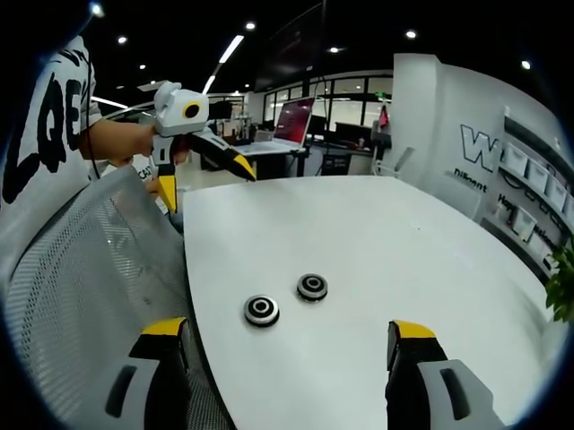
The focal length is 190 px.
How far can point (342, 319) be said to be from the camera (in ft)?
0.742

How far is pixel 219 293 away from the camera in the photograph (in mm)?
246

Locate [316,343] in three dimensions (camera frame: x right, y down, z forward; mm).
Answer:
(32, 137, 195)

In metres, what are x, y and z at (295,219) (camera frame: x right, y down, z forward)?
(0.014, -0.021, 0.450)

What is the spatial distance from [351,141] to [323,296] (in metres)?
3.132

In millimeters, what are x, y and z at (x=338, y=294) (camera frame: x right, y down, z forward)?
(73, 98, 265)

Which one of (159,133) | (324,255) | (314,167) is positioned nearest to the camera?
(159,133)

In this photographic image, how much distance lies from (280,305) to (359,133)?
3239mm

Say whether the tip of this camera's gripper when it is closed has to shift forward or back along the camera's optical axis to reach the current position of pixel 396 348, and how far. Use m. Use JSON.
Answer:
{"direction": "back", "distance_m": 0.054}

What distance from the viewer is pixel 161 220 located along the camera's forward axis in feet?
0.982

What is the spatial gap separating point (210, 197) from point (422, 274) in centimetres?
58.6

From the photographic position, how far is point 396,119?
196.2 centimetres

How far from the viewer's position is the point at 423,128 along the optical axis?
5.456 feet

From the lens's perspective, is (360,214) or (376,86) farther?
(376,86)

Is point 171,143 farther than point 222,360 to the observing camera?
Yes

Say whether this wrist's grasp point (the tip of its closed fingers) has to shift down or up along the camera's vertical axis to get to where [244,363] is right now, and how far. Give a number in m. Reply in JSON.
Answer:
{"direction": "down", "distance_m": 0.086}

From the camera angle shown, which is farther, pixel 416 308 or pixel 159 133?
pixel 416 308

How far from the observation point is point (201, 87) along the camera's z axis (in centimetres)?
367.9

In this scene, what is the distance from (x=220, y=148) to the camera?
0.829ft

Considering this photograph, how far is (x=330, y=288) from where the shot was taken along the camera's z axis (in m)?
0.274

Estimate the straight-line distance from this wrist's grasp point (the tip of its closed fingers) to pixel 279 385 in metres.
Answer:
0.104

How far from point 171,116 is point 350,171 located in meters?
2.496

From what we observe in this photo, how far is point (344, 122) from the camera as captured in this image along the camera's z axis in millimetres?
3553

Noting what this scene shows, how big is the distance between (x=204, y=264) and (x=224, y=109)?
3.840m

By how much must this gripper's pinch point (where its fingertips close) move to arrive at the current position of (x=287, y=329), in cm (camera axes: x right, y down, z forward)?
(-0.7, 6.2, 8.5)

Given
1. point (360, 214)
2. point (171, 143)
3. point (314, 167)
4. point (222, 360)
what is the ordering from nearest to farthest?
point (222, 360) → point (171, 143) → point (360, 214) → point (314, 167)

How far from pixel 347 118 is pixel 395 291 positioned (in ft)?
13.800
